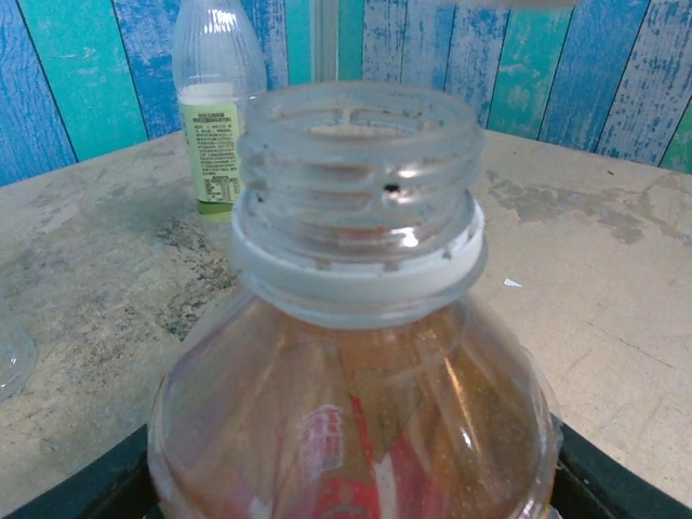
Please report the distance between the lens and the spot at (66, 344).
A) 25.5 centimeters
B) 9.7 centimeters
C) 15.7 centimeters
A)
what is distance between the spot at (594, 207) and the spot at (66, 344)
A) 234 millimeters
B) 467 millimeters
B)
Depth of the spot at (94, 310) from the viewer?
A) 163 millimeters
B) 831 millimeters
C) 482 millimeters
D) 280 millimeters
D)
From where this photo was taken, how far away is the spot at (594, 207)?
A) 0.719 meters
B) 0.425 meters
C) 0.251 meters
B)
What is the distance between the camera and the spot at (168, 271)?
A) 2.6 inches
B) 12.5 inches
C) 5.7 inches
B)
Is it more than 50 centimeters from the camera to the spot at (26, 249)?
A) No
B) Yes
A)
